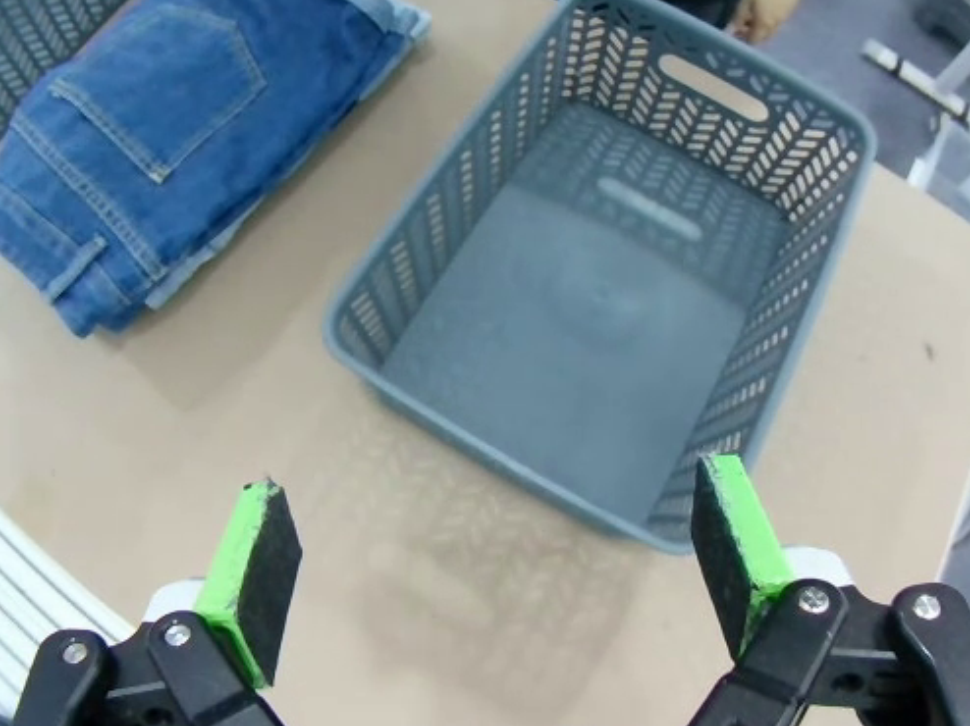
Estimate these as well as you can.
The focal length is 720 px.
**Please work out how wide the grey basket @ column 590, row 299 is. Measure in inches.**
Probably around 8.7 inches.

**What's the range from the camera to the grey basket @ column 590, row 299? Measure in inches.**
The depth is 19.4 inches.

